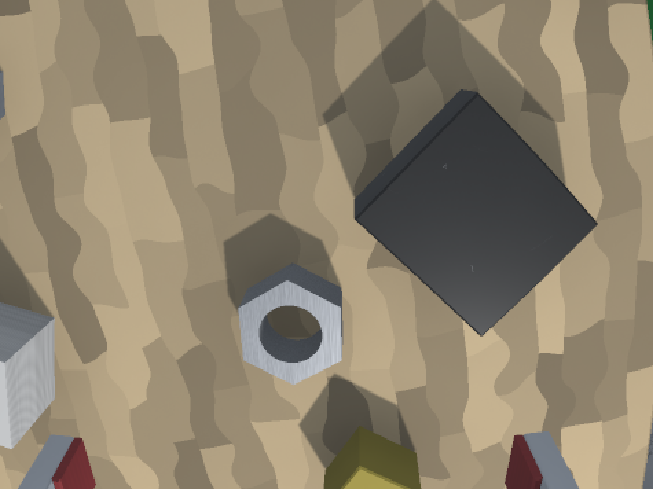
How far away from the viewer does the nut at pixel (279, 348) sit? 230 mm
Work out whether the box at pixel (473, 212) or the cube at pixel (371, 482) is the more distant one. the cube
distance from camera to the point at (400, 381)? 245 mm
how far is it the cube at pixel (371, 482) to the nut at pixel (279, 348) 68 mm
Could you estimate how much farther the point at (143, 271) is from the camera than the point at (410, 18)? 34 mm
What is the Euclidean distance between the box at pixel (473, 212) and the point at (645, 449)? 173 mm
